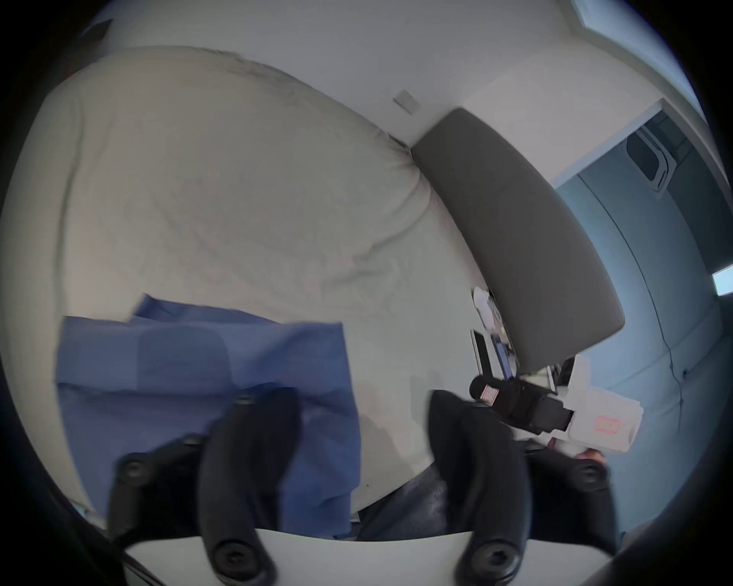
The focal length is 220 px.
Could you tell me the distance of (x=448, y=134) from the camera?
40.83 inches

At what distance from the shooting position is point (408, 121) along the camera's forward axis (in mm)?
1105

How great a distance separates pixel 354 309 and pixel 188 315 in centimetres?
20.5

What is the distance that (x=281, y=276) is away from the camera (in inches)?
9.61

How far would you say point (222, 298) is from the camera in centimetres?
18.6

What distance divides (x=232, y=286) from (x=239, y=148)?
0.272 meters

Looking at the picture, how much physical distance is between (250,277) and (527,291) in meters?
0.915

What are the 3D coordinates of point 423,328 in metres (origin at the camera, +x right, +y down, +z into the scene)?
(0.107, 0.064, 0.395)

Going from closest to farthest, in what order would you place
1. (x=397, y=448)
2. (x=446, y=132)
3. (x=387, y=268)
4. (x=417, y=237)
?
1. (x=397, y=448)
2. (x=387, y=268)
3. (x=417, y=237)
4. (x=446, y=132)

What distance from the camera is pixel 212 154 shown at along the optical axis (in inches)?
9.35

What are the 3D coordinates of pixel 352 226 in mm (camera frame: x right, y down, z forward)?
(-26, -127, 391)

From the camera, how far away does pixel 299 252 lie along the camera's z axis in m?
0.278

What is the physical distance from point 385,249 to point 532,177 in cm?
86.1

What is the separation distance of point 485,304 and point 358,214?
0.504m

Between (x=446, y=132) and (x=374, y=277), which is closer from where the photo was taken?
(x=374, y=277)

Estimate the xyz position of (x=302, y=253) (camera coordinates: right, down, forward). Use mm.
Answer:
(-86, -54, 282)

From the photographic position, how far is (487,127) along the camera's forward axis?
84.5 centimetres

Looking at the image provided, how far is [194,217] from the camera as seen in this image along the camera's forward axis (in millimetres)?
192

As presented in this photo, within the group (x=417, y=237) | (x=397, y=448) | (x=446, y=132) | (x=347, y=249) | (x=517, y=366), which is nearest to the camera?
(x=397, y=448)

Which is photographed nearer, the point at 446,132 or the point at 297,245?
the point at 297,245

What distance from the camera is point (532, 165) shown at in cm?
70.2

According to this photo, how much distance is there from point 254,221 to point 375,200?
34.4 cm
